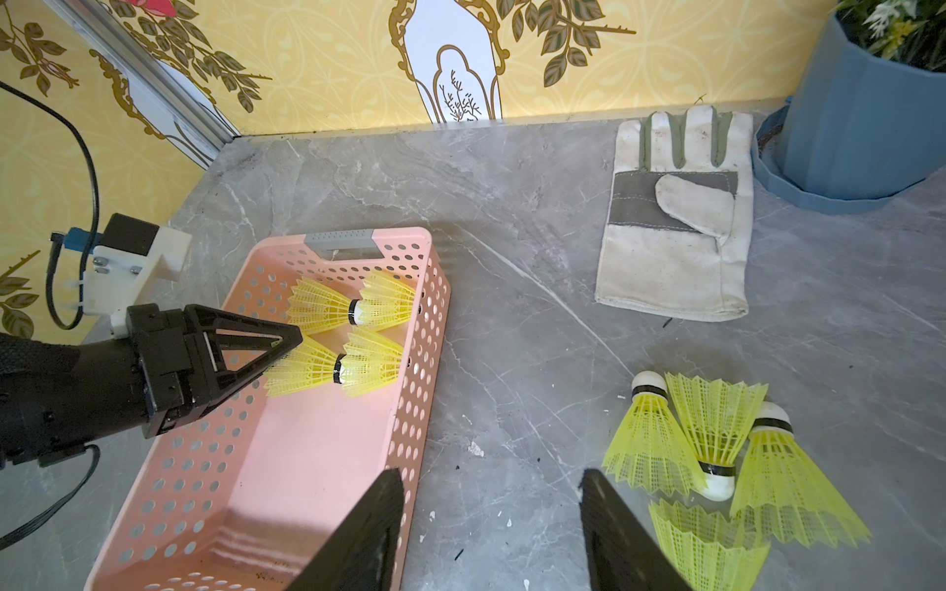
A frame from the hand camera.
**If one sentence says the pink storage box at (251, 481) is not left of centre and another says the pink storage box at (251, 481) is not right of centre, which sentence is wrong, the first or the second?**
the first

**Which way should the camera pan to bring the shuttlecock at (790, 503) to the middle of the frame: right or left?**
right

**Reading the image from its top edge downward, does the potted plant come before the shuttlecock?**
yes

**Would the centre of the photo get closer to the potted plant if the potted plant were nudged slightly rightward?**
no

